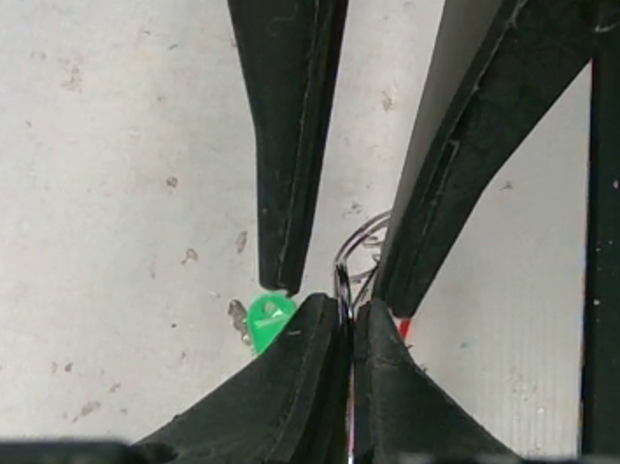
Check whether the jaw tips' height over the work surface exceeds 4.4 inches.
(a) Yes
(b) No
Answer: (a) Yes
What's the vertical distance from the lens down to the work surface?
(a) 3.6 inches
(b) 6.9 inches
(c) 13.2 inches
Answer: (c) 13.2 inches
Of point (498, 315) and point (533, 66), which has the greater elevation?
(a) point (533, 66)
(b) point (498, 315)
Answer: (a) point (533, 66)
